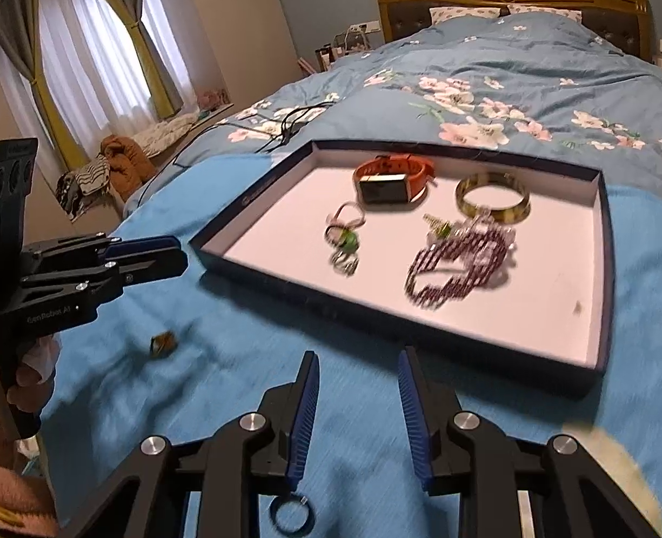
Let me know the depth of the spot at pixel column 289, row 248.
269 mm
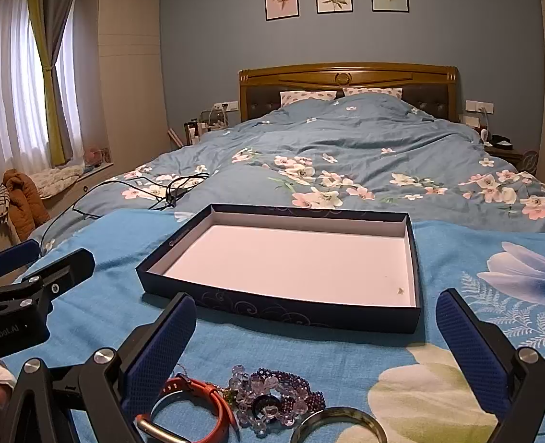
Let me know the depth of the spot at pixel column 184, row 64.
2539 mm
